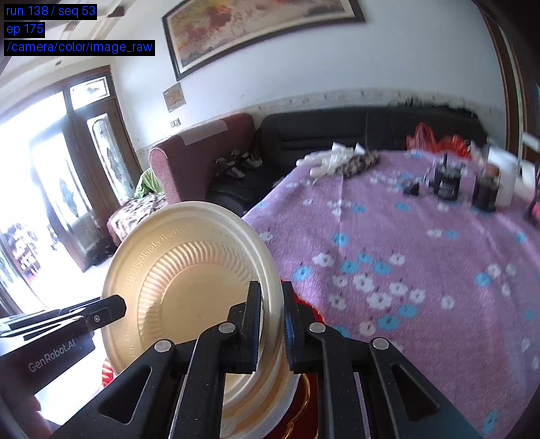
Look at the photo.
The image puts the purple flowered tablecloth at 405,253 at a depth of 0.22 metres.
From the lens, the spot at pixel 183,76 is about 1.60 metres away.
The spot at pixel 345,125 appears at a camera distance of 1.21 metres.
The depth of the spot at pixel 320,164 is 0.52 metres.
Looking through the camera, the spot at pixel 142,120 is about 2.21 metres away.
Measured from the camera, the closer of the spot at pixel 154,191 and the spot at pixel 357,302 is the spot at pixel 357,302.
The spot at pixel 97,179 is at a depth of 2.07 metres.
